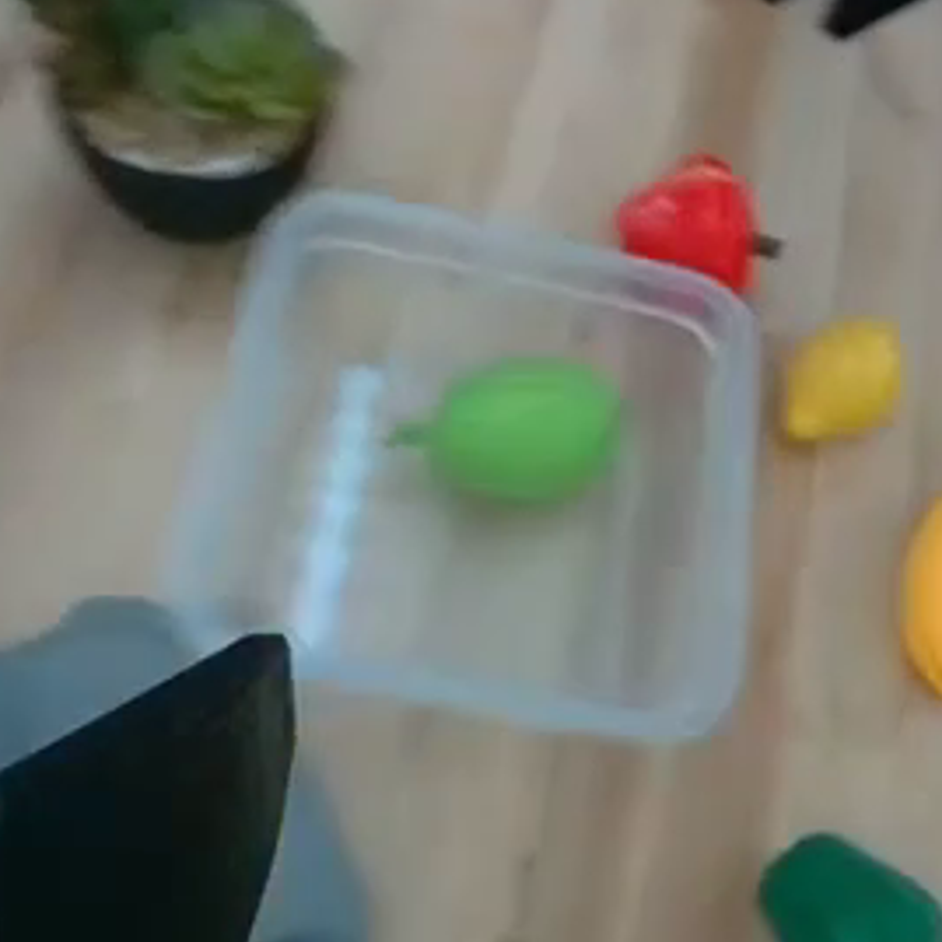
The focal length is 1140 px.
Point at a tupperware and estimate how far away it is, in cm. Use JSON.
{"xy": [404, 618], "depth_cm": 39.5}
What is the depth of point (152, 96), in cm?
39.7
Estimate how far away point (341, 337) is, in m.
0.44
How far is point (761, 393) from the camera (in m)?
0.47
